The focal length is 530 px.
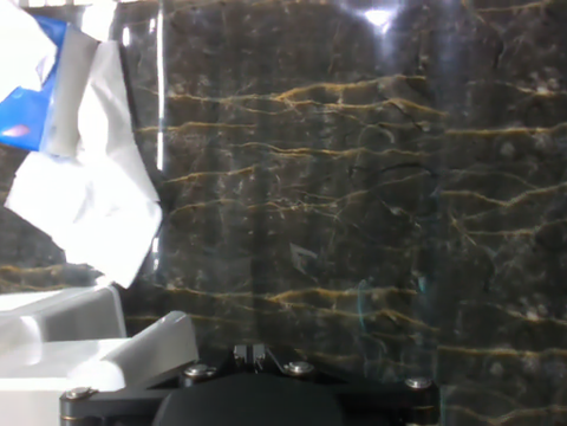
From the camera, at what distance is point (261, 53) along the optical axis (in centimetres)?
38.7

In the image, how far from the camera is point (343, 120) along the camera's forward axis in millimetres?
379

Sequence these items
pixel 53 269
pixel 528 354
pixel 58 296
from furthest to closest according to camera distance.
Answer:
pixel 53 269 > pixel 58 296 > pixel 528 354

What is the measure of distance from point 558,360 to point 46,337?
33.1 centimetres

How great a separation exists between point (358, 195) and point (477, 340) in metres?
0.13

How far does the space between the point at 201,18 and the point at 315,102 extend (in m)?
0.11

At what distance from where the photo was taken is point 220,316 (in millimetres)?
404

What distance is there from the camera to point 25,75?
367 millimetres

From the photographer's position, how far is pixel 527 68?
1.174 ft

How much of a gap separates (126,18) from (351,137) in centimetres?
19.4

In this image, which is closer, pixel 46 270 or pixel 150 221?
pixel 150 221

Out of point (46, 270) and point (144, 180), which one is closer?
point (144, 180)

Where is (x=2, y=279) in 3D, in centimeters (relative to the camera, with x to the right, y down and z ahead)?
(-23.3, 5.5, 43.6)

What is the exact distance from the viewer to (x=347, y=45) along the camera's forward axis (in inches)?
14.81

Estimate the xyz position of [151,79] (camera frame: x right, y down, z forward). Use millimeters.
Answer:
(-100, -101, 402)

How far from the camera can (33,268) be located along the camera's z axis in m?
0.43

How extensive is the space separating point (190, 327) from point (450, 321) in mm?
184

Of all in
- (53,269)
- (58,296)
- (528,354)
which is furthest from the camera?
(53,269)

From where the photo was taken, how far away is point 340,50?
0.38 metres

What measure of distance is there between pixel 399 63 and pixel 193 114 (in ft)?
0.50

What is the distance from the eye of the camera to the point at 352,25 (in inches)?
14.77

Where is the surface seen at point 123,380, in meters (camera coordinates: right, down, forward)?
(-0.066, 0.069, 0.219)

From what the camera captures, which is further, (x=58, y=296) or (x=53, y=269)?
(x=53, y=269)
